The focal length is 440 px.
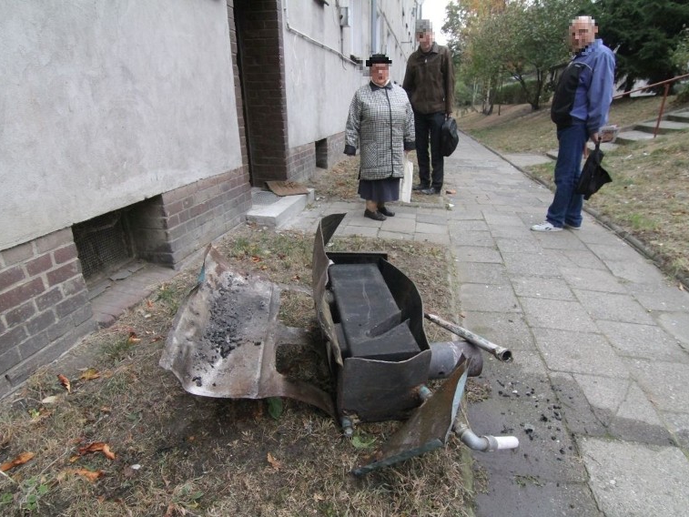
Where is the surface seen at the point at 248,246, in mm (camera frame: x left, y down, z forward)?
(899, -114, 4048)

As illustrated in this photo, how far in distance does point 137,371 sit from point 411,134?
3717mm

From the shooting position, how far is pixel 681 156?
701 cm

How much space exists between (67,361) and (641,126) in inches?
497

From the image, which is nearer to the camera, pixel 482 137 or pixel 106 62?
pixel 106 62

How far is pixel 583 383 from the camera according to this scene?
2.37 metres

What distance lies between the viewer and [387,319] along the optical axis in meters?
2.13

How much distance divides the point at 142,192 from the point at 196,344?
62.0 inches

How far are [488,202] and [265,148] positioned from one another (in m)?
3.22

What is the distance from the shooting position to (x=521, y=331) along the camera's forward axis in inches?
114

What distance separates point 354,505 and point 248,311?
1.12 meters

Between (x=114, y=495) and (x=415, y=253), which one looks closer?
(x=114, y=495)

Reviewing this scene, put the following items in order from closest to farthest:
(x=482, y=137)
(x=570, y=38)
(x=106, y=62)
(x=106, y=62) < (x=570, y=38) < (x=482, y=137)

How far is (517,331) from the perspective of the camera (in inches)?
114

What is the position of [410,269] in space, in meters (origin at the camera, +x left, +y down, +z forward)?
(-0.55, 0.09, 3.63)

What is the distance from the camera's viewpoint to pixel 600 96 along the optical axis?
4057mm

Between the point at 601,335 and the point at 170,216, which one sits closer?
the point at 601,335

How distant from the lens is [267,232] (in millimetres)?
4537

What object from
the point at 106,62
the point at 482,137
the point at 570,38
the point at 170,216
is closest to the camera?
the point at 106,62

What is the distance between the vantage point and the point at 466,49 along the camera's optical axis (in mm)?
33697

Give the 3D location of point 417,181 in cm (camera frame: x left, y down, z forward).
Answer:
(-124, -131, 740)

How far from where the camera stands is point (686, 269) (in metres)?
3.65

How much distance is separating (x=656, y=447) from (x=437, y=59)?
502cm
